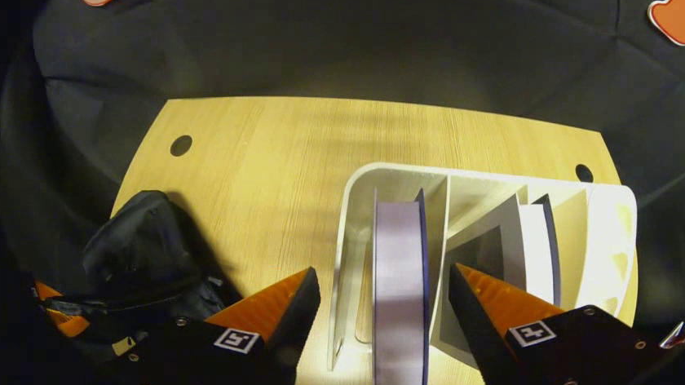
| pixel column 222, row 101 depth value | 50.2 centimeters |
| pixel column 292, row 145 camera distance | 43.8 centimeters |
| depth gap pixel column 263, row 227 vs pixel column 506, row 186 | 17.0 centimeters |
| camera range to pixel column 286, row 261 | 35.5 centimeters |
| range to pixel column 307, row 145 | 43.6 centimeters |
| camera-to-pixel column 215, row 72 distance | 41.0 centimeters |
